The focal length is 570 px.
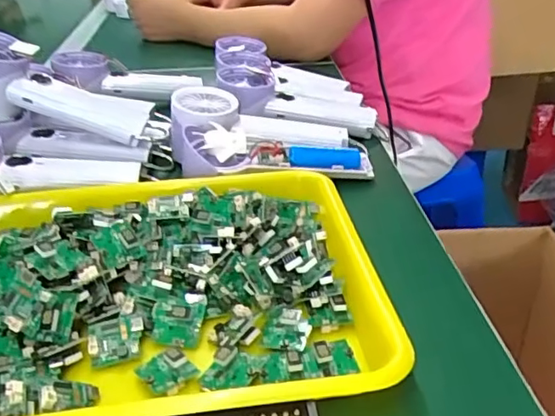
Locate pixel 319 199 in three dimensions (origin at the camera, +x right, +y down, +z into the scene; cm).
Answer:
(3.5, -0.7, 47.8)

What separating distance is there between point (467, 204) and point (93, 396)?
98.8 cm

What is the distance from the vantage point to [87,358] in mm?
342

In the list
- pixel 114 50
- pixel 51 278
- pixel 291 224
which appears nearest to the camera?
pixel 51 278

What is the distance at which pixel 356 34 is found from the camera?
857 millimetres

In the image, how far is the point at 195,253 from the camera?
401 mm

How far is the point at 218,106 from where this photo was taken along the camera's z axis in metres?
0.543

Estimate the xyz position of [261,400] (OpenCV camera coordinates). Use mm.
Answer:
(-8, 97, 288)

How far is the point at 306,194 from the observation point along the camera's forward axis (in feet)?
1.589

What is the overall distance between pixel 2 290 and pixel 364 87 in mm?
736

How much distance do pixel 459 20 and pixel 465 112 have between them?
0.508ft

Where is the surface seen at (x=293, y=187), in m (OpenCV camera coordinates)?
(0.014, -0.018, 0.487)

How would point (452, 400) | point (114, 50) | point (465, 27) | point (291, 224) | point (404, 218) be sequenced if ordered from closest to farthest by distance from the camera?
point (452, 400) < point (291, 224) < point (404, 218) < point (465, 27) < point (114, 50)

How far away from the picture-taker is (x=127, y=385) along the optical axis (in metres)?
0.328

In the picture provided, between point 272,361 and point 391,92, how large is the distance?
69.8 cm

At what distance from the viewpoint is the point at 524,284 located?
1.002 meters

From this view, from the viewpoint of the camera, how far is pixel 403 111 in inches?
37.18

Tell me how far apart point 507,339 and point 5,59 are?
2.856 feet

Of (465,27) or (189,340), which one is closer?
(189,340)

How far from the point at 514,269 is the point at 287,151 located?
2.109ft

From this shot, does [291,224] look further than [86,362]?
Yes

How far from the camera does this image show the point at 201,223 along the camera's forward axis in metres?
0.416

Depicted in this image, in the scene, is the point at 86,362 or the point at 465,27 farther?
the point at 465,27
